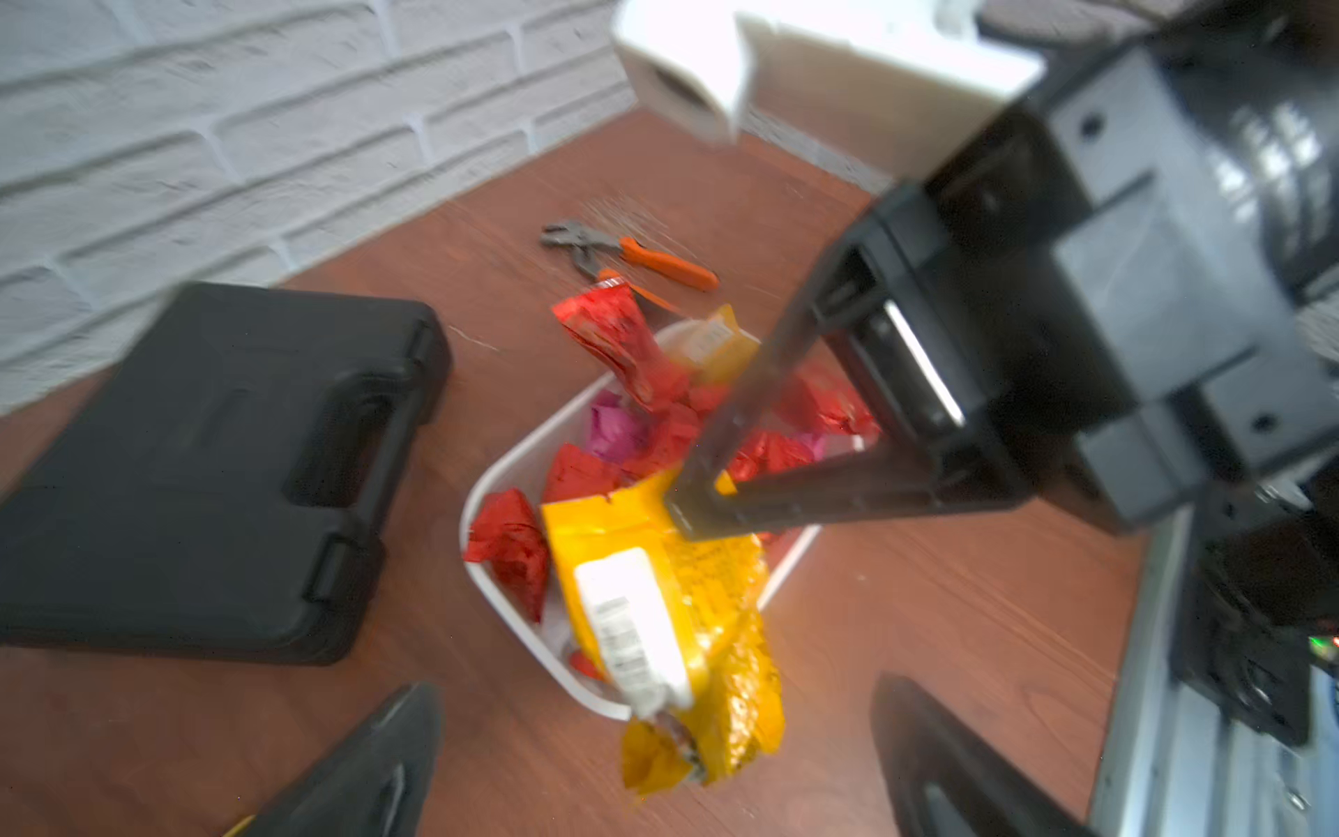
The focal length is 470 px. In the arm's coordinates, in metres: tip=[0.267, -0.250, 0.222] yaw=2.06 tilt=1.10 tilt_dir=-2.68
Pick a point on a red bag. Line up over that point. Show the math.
Red bag: pixel (509, 545)
Spot straight below the gripper: (642, 758)
Gap right in the image ≈ -0.076 m
Gap up in the image ≈ 0.088 m
Image right, in the arm's axes = (cos(yaw), sin(yaw)) = (cos(2.06), sin(2.06)) = (-0.470, 0.883)
Image up, in the arm's axes = (-sin(yaw), cos(yaw)) = (-0.883, -0.470)
Move = gap right × image right + gap up × image up = -0.076 × (-0.470, 0.883) + 0.088 × (-0.883, -0.470) = (-0.042, -0.108) m
New position = tip + move = (0.267, -0.250) + (-0.042, -0.108) = (0.225, -0.358) m
Distance to move = √((-0.042)² + (-0.108)²) = 0.116 m
Lined up before the move (within 0.02 m)? 0.116 ≥ 0.02, so no
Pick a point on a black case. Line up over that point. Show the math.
Black case: pixel (192, 518)
Spot straight below the gripper: (642, 758)
Gap right in the image ≈ -0.248 m
Gap up in the image ≈ 0.100 m
Image right, in the arm's axes = (cos(yaw), sin(yaw)) = (cos(2.06), sin(2.06)) = (-0.470, 0.883)
Image up, in the arm's axes = (-sin(yaw), cos(yaw)) = (-0.883, -0.470)
Move = gap right × image right + gap up × image up = -0.248 × (-0.470, 0.883) + 0.100 × (-0.883, -0.470) = (0.028, -0.266) m
New position = tip + move = (0.267, -0.250) + (0.028, -0.266) = (0.295, -0.516) m
Distance to move = √(0.028² + (-0.266)²) = 0.267 m
Lined up before the move (within 0.02 m)? 0.267 ≥ 0.02, so no
